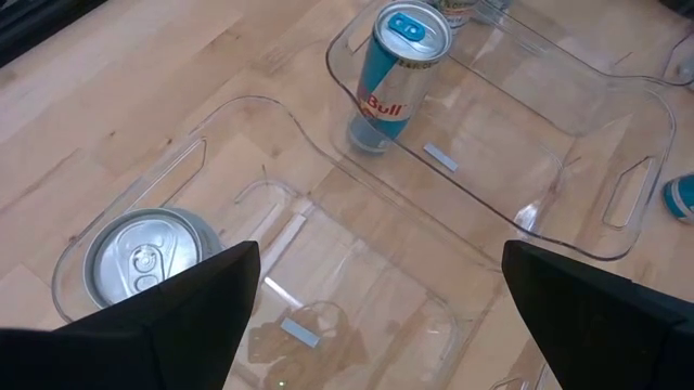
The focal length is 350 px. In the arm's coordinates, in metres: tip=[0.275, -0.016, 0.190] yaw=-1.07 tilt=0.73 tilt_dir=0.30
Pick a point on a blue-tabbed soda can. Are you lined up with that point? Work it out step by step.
Blue-tabbed soda can: at (410, 38)
Where the gripper would land if it went straight down: (319, 304)
Offset right in the picture ≈ 0.039 m
Offset up in the picture ≈ 0.157 m
Picture right, in the arm's axes = (cos(yaw), sin(yaw)) = (cos(-1.07), sin(-1.07)) = (0.480, -0.877)
Picture up, in the arm's axes = (-sin(yaw), cos(yaw)) = (0.877, 0.480)
Move = offset right × picture right + offset up × picture up = 0.039 × (0.480, -0.877) + 0.157 × (0.877, 0.480) = (0.156, 0.041) m
Target = tip + move = (0.275, -0.016) + (0.156, 0.041) = (0.431, 0.025) m
Length of the move = √(0.156² + 0.041²) = 0.161 m
Lined up (within 0.02 m)? 0.161 ≥ 0.02, so no
